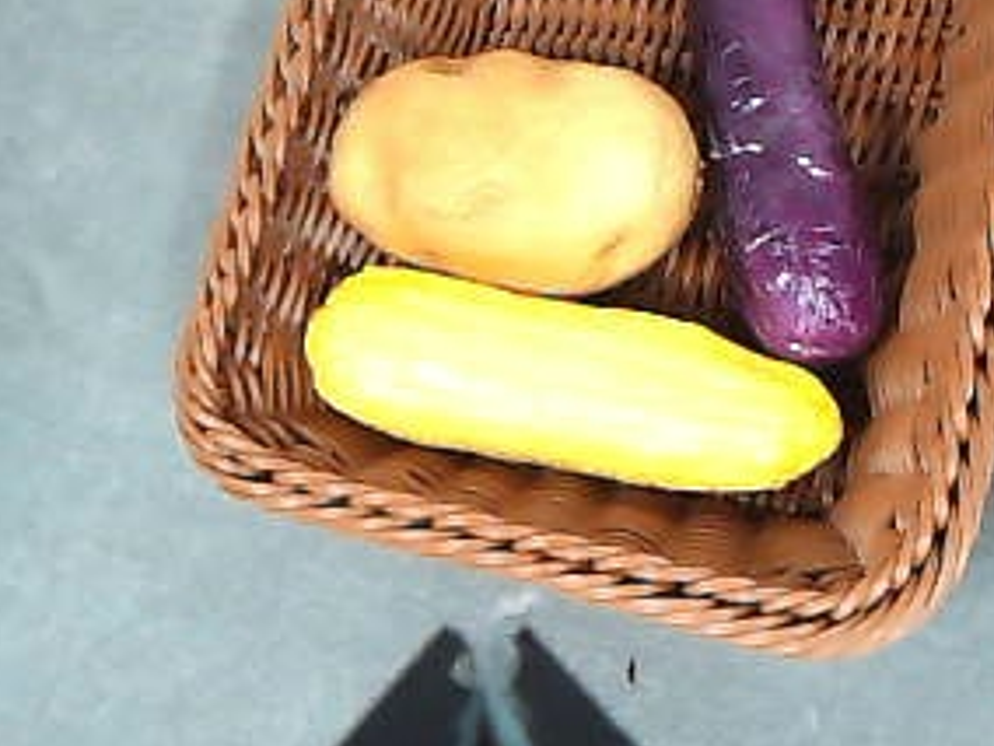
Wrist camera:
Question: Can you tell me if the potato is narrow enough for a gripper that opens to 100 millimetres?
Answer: Yes.

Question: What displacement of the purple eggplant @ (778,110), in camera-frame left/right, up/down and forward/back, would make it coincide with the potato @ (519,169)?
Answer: Left by 61 millimetres; down by 15 millimetres; back by 7 millimetres.

